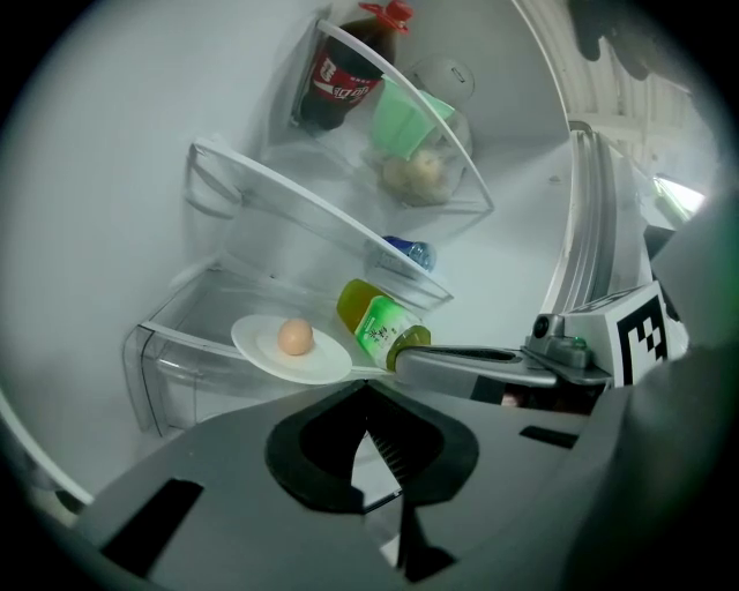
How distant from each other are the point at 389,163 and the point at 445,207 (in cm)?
17.2

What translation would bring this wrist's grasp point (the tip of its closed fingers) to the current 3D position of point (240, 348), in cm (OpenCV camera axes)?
(-12.4, -0.6, 2.6)

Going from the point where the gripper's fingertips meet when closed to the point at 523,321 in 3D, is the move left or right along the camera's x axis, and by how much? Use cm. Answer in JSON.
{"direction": "right", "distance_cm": 22.6}

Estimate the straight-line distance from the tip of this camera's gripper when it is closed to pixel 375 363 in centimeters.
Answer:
17.3

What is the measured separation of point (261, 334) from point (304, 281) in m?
0.27

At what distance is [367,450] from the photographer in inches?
10.05

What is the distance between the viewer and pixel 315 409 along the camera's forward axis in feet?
0.23

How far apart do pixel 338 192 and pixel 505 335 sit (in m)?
0.47

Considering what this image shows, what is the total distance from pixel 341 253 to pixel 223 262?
289mm

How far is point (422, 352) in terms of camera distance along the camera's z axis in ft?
0.39

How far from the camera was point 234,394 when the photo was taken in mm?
142

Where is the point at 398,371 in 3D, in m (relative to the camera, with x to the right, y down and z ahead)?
(0.024, 0.056, 0.123)

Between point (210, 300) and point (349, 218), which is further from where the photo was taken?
point (210, 300)

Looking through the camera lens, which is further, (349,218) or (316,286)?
(316,286)

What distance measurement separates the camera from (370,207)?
453mm

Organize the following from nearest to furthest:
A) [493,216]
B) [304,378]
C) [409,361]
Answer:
[409,361] < [304,378] < [493,216]

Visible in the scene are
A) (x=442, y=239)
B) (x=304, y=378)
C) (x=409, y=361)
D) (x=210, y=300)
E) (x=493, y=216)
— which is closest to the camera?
(x=409, y=361)

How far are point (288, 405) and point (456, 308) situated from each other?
31.1cm

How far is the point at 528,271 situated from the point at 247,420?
1.181 feet

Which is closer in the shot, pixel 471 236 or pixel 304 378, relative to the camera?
pixel 304 378

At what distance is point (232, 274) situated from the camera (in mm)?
336

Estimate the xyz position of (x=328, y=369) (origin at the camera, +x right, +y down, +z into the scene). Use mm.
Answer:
(-45, 85, 190)

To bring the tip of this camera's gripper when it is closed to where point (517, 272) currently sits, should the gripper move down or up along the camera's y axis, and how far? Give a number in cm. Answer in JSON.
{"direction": "up", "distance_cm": 9.2}

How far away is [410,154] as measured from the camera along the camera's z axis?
26.6cm

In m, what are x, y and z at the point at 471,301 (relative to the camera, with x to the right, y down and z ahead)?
(0.187, 0.010, 0.284)

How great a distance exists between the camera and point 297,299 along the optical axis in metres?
0.43

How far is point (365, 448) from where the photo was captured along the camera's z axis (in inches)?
10.19
